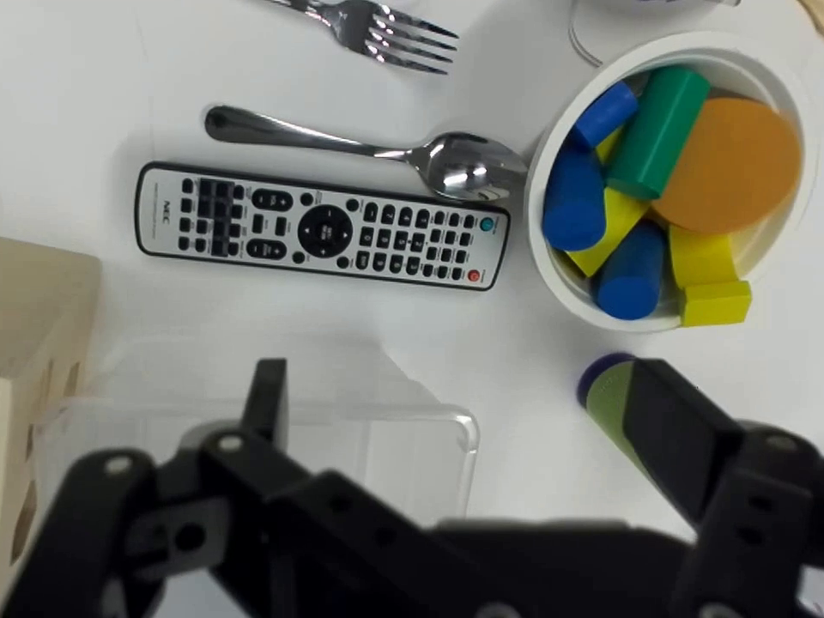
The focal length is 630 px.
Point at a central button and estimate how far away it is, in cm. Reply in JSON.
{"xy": [326, 230], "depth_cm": 34.8}
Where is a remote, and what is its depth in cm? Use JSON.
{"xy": [231, 217], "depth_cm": 33.8}
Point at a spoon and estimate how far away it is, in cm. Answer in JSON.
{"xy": [467, 166], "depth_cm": 35.0}
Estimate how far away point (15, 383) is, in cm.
23.2
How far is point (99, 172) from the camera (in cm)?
33.8
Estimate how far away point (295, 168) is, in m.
0.351
